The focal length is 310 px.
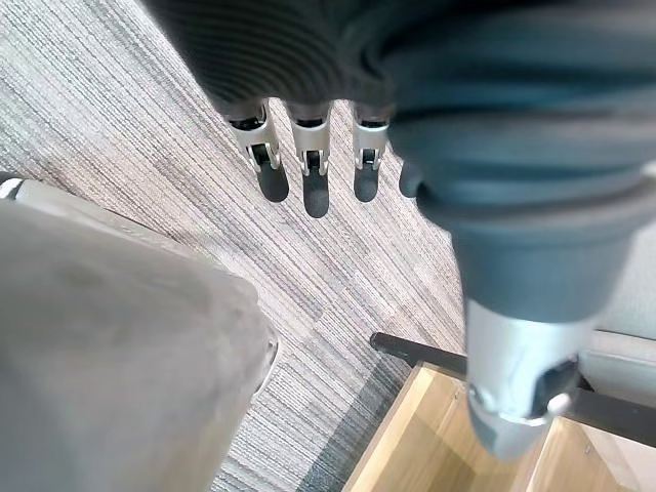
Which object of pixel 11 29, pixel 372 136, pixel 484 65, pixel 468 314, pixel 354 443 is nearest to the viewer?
pixel 484 65

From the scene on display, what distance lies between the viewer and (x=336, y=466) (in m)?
0.468

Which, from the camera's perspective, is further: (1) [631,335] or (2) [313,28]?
(1) [631,335]

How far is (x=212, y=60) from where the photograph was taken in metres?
0.074

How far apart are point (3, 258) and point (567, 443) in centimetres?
40.0

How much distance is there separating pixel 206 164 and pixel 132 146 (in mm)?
77

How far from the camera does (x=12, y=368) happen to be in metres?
0.087

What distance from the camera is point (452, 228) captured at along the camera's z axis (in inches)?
2.17

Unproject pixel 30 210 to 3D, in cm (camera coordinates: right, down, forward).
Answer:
(-18.7, -2.7, 18.8)

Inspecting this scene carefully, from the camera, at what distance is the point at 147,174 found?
1.154 feet

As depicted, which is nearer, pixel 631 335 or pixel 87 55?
pixel 87 55

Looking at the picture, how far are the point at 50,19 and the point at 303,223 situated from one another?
13.65 inches

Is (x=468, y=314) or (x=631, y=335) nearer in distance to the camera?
(x=468, y=314)

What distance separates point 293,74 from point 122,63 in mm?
392

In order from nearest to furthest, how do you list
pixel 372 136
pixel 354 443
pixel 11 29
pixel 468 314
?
1. pixel 468 314
2. pixel 372 136
3. pixel 11 29
4. pixel 354 443

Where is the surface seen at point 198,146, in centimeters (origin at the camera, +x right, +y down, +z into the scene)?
(-16.9, -13.2, 37.9)

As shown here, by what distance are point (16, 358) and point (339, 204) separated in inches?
16.70

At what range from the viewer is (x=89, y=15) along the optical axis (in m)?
0.329

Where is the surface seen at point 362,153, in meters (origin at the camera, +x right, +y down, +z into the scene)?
(0.012, -0.049, 0.150)

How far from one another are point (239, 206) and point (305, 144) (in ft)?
0.959

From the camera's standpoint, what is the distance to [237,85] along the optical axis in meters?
0.083

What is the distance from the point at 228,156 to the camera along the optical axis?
1.302 feet

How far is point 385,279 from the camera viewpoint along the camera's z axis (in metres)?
0.526
